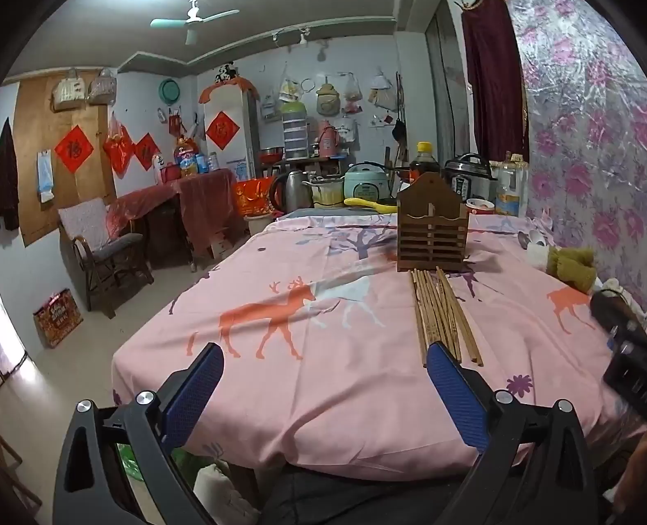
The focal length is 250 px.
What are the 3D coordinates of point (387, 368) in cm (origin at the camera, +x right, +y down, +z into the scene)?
(7.6, 12.6, 27.4)

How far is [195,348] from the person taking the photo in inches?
12.71

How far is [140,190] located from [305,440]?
2.10m

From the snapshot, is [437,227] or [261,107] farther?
[261,107]

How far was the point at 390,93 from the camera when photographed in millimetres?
2136

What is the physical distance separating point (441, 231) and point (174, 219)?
6.243 feet

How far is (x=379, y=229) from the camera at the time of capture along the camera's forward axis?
761mm

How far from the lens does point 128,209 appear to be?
1532mm

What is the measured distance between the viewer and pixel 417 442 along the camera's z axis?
179 mm

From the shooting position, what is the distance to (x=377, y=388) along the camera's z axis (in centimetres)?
24.8

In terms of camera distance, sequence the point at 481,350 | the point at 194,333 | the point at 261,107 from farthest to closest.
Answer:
the point at 261,107 → the point at 194,333 → the point at 481,350

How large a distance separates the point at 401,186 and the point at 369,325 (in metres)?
0.94

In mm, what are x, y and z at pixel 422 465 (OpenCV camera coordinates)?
(92, 187, 163)

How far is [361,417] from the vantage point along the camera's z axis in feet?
0.71

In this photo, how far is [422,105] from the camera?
6.554ft

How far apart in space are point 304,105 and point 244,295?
2325 millimetres

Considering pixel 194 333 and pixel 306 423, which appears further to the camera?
pixel 194 333

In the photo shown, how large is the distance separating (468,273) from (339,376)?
0.35 meters

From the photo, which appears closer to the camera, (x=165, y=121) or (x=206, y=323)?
(x=206, y=323)

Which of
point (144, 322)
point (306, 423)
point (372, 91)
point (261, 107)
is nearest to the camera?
point (306, 423)

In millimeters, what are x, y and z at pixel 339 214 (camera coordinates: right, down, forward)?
(64, -196, 1012)

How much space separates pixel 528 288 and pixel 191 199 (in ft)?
6.45

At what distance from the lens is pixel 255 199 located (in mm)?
2209
